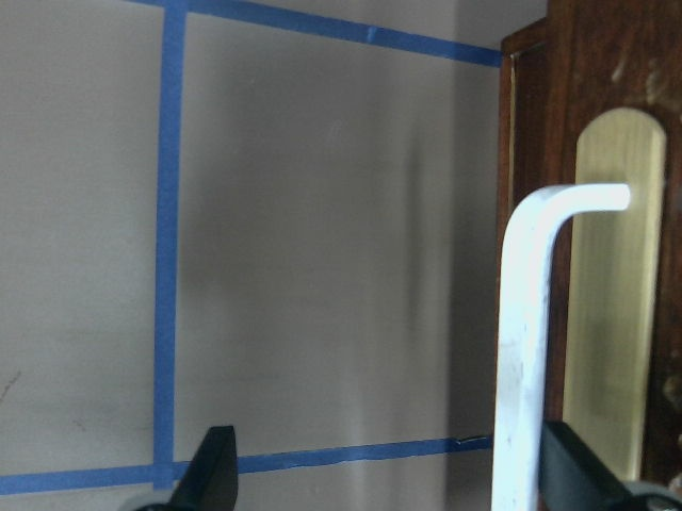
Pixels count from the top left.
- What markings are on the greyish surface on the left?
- Straight blue tape lines
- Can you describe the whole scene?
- A pale handle sticks out from a dark brown panel on the right, with a gold-coloured plate behind it. To the left is a plain greyish surface with strips of blue tape on it. Dark gripper fingers show at the bottom edge.
- So which is further, the surface at (83, 235) or the surface at (609, 242)?
- The surface at (83, 235) lies farther out.
- How far from the white bar handle near (523, 352) is the surface at (609, 242) (cm)?
- Estimated: 5.0cm.
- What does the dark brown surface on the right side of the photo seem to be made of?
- It seems to be made of wood.
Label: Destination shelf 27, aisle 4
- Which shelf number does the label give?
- Shelf 27
